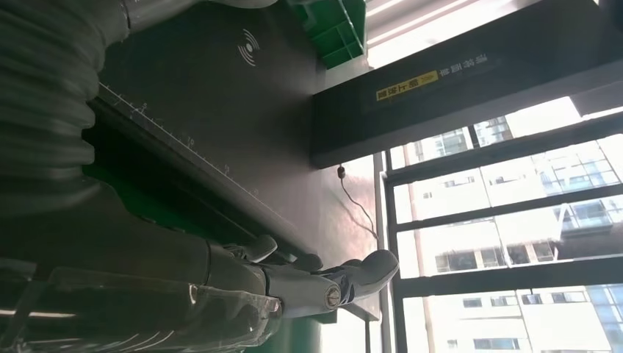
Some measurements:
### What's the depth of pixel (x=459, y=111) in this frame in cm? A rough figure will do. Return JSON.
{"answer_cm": 40}

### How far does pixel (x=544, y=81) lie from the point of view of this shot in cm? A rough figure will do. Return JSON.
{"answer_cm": 36}

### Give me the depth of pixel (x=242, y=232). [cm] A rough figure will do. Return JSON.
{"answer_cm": 38}

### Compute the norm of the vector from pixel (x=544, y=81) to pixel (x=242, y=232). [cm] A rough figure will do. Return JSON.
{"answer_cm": 39}

